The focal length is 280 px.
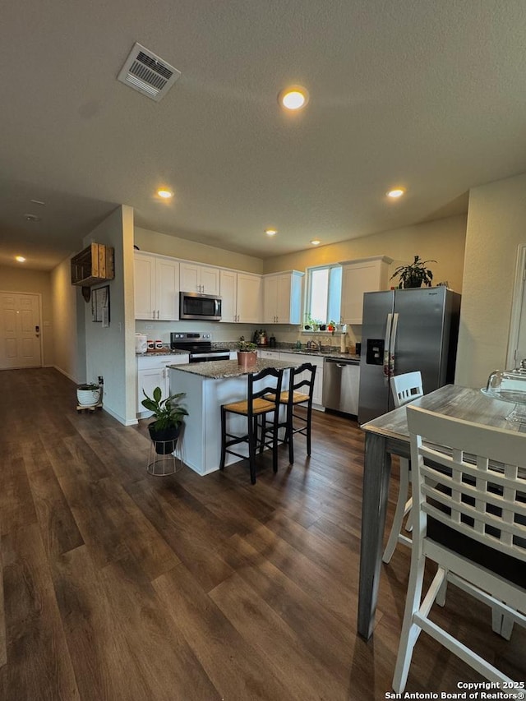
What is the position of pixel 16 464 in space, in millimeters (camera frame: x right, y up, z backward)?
(-2324, -1075, -2643)

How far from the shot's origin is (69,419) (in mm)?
3916

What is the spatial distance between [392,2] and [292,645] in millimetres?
2886

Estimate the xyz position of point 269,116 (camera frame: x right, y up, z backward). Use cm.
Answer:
(4, 168, -202)

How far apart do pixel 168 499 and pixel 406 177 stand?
11.9ft

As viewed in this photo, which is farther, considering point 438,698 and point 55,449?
point 55,449

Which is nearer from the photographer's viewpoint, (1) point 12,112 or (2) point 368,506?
(2) point 368,506

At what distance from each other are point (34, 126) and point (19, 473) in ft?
9.41

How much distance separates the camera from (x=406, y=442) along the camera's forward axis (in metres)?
1.10

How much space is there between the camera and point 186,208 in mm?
3672

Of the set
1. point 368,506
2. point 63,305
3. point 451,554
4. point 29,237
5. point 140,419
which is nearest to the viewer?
point 451,554

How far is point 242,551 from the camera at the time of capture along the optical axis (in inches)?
65.8

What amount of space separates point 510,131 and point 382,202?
4.30 feet

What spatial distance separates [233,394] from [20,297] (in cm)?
823

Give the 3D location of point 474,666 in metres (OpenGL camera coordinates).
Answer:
(0.68, -1.02, -0.91)

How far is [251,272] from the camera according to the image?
6078mm

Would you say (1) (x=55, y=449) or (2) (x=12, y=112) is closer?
(2) (x=12, y=112)

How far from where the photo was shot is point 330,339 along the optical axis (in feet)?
16.8

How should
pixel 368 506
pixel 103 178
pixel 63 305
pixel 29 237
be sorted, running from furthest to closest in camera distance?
pixel 63 305, pixel 29 237, pixel 103 178, pixel 368 506

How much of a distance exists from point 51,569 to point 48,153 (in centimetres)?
321

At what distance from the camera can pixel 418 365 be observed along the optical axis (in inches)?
129

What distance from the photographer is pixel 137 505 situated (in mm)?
2092

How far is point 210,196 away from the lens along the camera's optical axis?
3305 millimetres
